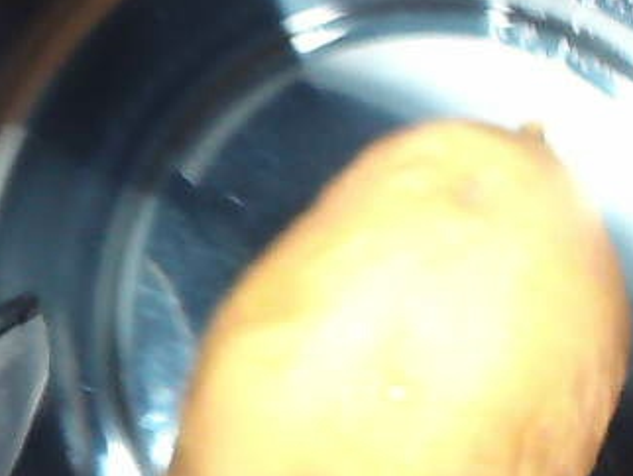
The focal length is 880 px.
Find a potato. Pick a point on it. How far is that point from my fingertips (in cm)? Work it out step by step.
Where the fingertips would meet: pixel (357, 317), depth: about 13.4 cm
Potato: pixel (392, 366), depth: about 11.5 cm
Forward = object depth - fingertip depth = 11.5 - 13.4 = -1.9 cm
Right of the fingertips: about 0.5 cm
Down from the fingertips: about 0.3 cm
Straight-line distance = sqrt(forward^2 + right^2 + down^2) = sqrt((-1.9)^2 + 0.5^2 + 0.3^2) = 2.0 cm
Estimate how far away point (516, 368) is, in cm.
11.5
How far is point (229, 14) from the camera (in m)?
0.188
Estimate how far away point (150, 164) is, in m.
0.198
